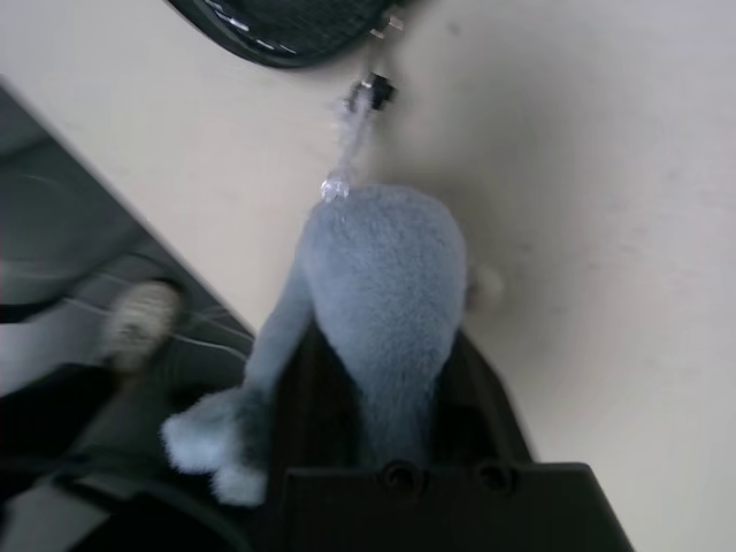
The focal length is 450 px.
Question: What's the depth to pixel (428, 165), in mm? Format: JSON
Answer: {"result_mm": 181}

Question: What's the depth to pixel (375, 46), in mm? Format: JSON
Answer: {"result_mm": 166}

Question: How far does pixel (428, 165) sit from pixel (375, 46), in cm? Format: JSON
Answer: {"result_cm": 4.8}

